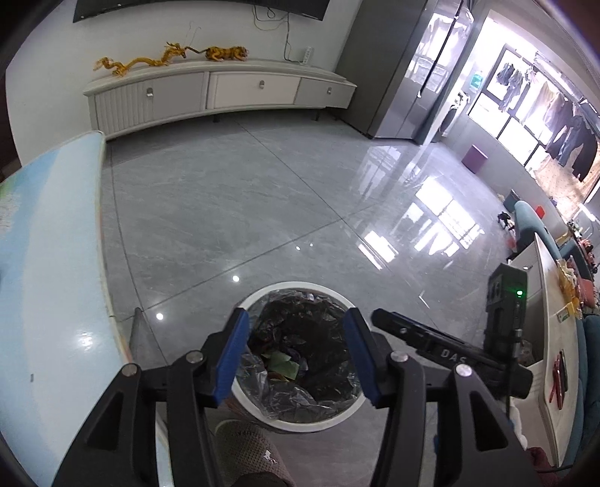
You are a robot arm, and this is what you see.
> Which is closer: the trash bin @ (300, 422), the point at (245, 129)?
trash bin @ (300, 422)
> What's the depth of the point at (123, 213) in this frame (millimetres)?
679
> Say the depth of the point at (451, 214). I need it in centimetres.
138.6
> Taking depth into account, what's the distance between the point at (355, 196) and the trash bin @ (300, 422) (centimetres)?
103.2
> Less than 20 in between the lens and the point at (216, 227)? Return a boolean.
false
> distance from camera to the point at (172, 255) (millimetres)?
651
